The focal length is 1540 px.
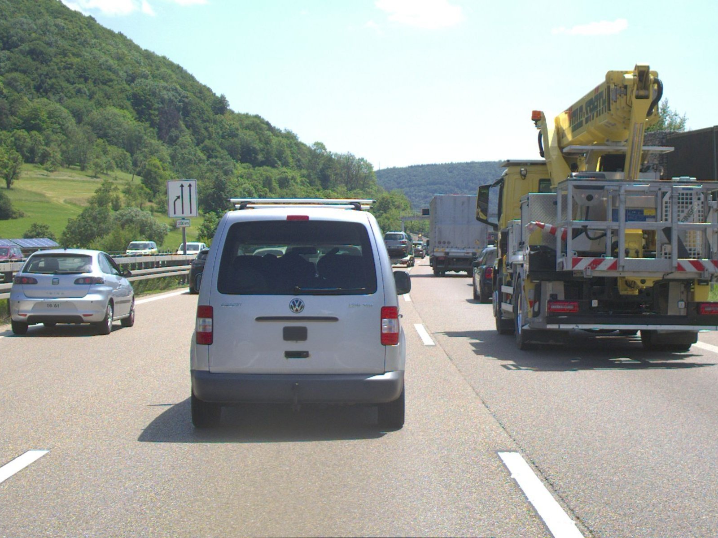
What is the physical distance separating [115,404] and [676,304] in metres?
9.14

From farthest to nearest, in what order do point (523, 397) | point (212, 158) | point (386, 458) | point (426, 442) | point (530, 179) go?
point (212, 158) → point (530, 179) → point (523, 397) → point (426, 442) → point (386, 458)

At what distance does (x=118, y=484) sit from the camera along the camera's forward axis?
971cm

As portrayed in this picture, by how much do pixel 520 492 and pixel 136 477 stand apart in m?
2.48

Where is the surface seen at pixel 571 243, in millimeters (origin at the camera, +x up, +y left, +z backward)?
(355, -2918, -21144)

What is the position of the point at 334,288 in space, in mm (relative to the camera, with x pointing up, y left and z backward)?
(-151, 193, -11876)

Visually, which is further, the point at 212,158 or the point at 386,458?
the point at 212,158

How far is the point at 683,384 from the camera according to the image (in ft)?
54.2

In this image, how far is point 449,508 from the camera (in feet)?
29.1

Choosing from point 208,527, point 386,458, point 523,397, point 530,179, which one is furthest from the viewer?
point 530,179

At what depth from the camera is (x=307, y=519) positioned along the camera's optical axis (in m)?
8.47

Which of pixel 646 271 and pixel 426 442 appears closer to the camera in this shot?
pixel 426 442

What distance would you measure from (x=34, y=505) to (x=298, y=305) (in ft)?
10.5

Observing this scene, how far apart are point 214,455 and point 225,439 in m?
0.88

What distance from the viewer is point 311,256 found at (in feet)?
38.4

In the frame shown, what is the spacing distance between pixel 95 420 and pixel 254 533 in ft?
17.8

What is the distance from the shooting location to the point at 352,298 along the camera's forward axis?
11.7 meters

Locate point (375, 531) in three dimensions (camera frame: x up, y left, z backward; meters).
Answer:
(-1.38, -0.09, -8.15)

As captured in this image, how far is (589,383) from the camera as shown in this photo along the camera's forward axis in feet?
54.7

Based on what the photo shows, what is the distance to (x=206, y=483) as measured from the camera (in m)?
9.79

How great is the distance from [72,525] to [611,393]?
844cm

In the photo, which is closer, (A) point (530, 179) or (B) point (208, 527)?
(B) point (208, 527)

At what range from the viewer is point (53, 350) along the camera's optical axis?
70.2ft
